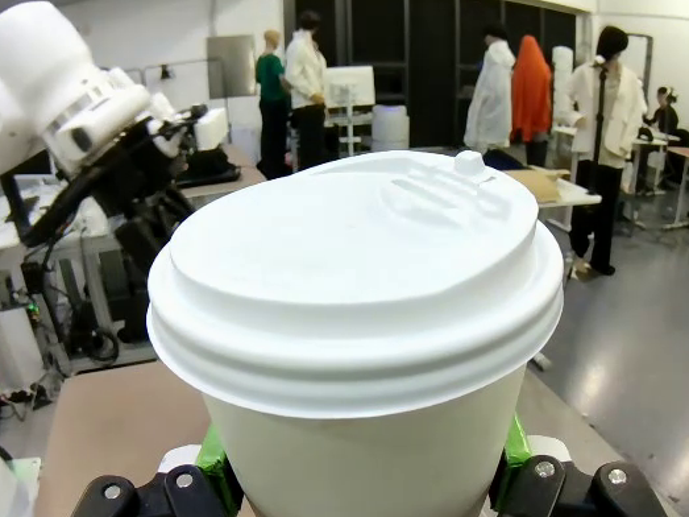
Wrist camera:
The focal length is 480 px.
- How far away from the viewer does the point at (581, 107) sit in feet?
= 8.9
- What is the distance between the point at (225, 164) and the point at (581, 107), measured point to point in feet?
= 7.2
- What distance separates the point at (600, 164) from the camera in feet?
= 8.9
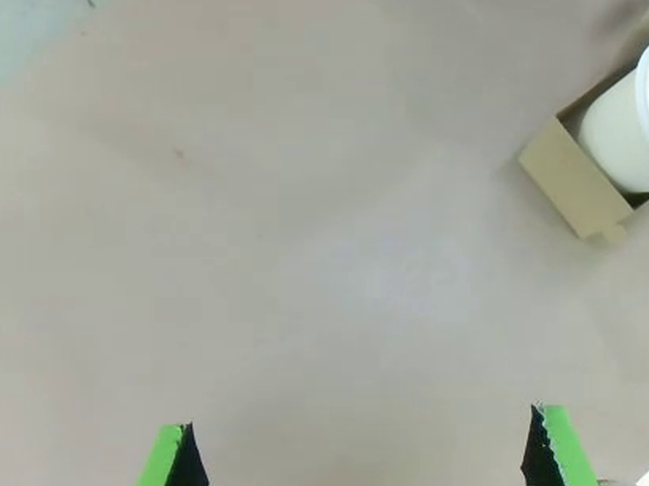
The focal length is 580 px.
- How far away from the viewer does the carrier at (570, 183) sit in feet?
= 1.2
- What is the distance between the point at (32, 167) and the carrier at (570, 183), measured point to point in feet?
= 1.4
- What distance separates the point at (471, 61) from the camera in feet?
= 1.5
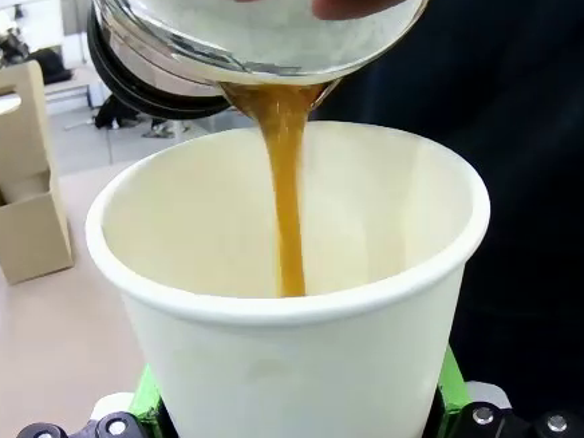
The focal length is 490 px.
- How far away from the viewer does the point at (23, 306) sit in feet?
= 1.5
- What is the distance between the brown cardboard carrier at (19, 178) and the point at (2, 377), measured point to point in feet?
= 0.9
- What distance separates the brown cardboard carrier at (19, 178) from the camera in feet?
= 1.8
